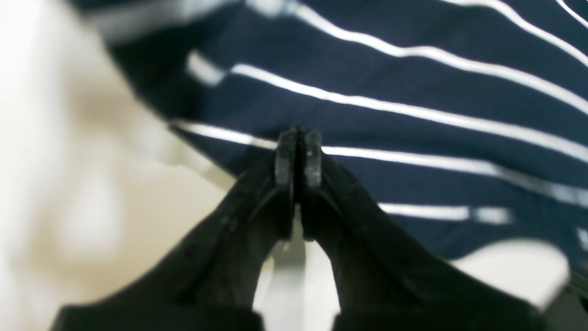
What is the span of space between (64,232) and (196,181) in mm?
67

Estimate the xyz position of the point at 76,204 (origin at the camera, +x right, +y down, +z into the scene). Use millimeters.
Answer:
(-102, 17, 113)

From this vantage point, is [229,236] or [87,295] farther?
[87,295]

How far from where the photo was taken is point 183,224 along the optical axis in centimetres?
11.9

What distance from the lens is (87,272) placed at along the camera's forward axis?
4.82 inches

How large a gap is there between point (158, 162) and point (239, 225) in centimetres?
6.7

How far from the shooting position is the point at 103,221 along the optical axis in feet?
0.381

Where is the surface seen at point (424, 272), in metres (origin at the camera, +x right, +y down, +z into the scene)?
(0.026, 0.022, 0.052)

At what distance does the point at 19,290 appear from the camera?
121 millimetres

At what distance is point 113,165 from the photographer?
4.33 inches

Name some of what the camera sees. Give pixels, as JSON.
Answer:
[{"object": "striped fabric", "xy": [413, 92]}]

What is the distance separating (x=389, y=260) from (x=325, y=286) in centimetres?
9.4

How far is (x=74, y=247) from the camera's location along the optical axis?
0.388 feet

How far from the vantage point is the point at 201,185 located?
0.117 m

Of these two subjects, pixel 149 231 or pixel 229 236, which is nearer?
pixel 229 236

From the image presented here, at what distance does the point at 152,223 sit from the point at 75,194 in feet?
0.115

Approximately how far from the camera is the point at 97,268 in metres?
0.122
